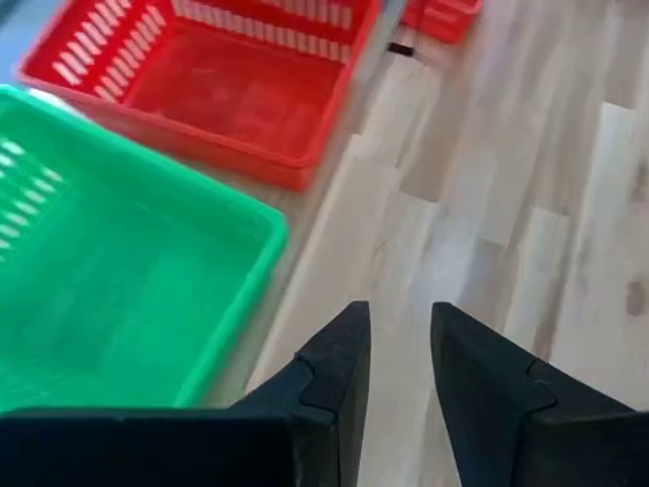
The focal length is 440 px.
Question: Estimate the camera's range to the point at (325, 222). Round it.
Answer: 41 cm

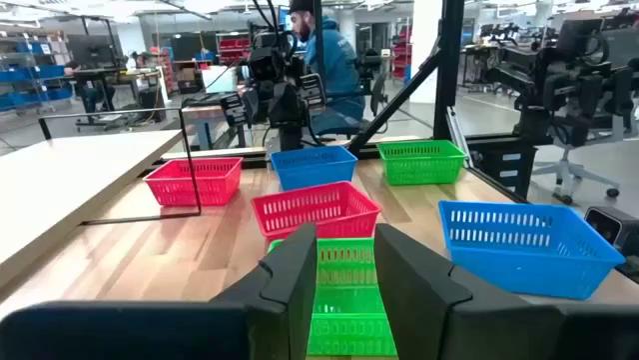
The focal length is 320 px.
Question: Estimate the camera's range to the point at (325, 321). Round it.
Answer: 27 cm

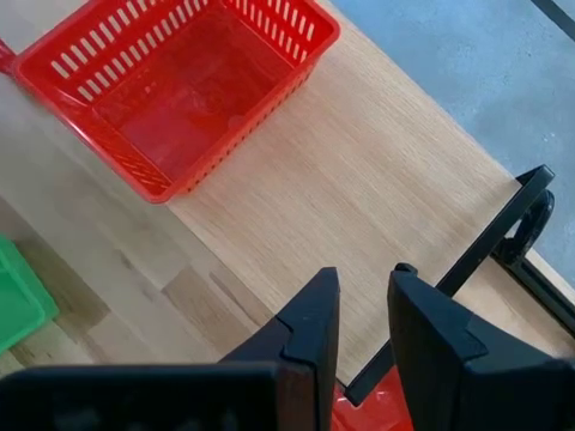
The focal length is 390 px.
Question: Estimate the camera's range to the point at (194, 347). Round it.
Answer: 40 cm

